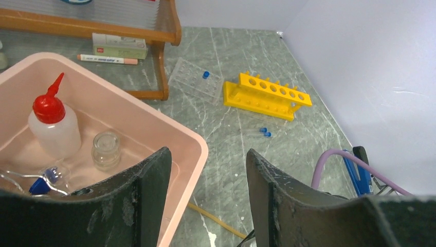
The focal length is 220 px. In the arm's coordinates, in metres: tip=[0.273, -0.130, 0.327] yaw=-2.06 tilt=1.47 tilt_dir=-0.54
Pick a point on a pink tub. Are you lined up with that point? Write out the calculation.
Pink tub: pixel (191, 143)
Spot straight below the gripper: (142, 222)
Offset right in the picture ≈ 0.041 m
Offset up in the picture ≈ 0.104 m
Picture right, in the arm's axes = (cos(yaw), sin(yaw)) = (cos(-2.06), sin(-2.06)) = (-0.470, -0.883)
Picture up, in the arm's axes = (-sin(yaw), cos(yaw)) = (0.883, -0.470)
Move = offset right · picture right + offset up · picture up = 0.041 · (-0.470, -0.883) + 0.104 · (0.883, -0.470) = (0.073, -0.085) m
Goal = tip + move = (0.273, -0.130) + (0.073, -0.085) = (0.346, -0.215) m
Length of the move = √(0.073² + (-0.085)²) = 0.112 m
Lined up (within 0.02 m)? 0.112 ≥ 0.02, so no
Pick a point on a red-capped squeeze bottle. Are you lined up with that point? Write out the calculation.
Red-capped squeeze bottle: pixel (54, 129)
Spot straight below the gripper: (142, 222)
Offset right in the picture ≈ -0.155 m
Offset up in the picture ≈ 0.094 m
Picture right, in the arm's axes = (cos(yaw), sin(yaw)) = (cos(-2.06), sin(-2.06)) = (-0.470, -0.883)
Picture up, in the arm's axes = (-sin(yaw), cos(yaw)) = (0.883, -0.470)
Move = offset right · picture right + offset up · picture up = -0.155 · (-0.470, -0.883) + 0.094 · (0.883, -0.470) = (0.156, 0.093) m
Goal = tip + move = (0.273, -0.130) + (0.156, 0.093) = (0.429, -0.037) m
Length of the move = √(0.156² + 0.093²) = 0.182 m
Lined up (within 0.02 m)? 0.182 ≥ 0.02, so no
